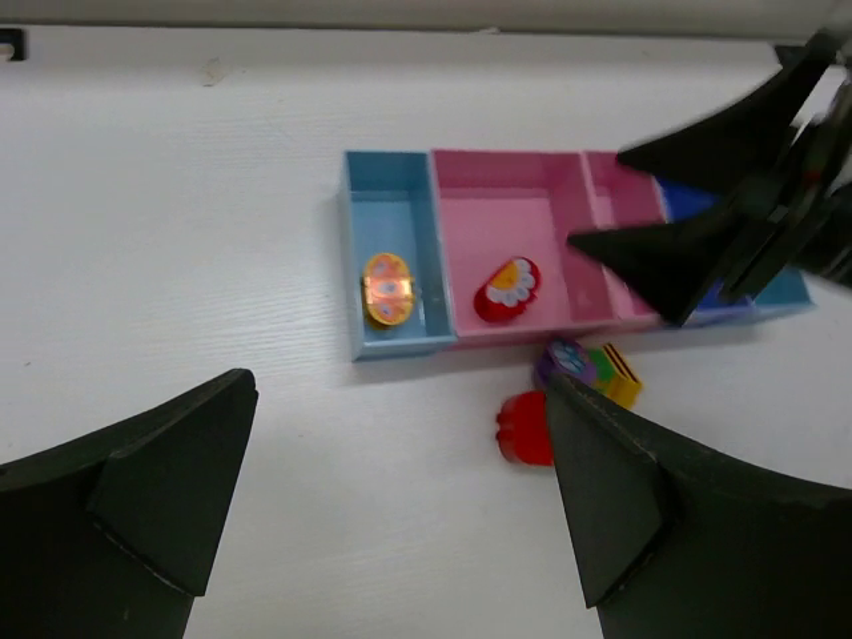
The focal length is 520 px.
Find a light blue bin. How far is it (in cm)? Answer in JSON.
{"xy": [386, 193], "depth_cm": 50.4}
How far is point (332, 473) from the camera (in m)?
0.437
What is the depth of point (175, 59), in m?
0.493
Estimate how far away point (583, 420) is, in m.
0.115
